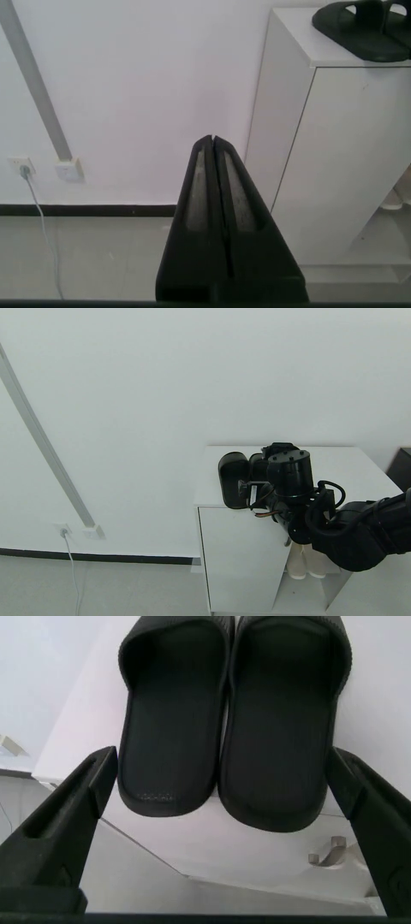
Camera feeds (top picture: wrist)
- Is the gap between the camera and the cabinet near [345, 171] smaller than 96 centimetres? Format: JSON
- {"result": true}
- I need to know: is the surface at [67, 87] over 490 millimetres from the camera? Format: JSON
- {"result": true}
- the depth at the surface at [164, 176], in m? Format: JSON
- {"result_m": 0.86}
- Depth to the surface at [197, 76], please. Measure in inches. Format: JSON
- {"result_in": 26}
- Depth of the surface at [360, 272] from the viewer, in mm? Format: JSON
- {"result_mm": 925}
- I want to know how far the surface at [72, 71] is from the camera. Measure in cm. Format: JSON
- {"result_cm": 62}
